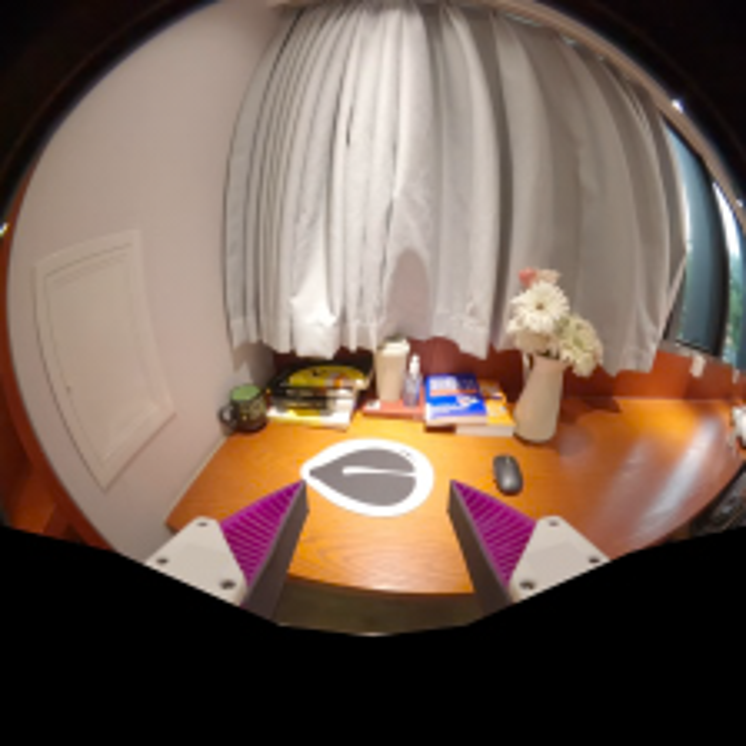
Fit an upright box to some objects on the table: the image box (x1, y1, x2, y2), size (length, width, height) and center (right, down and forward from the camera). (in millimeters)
1. black computer mouse: [493, 453, 523, 496]; [85, 53, 32]; [268, 207, 518] mm

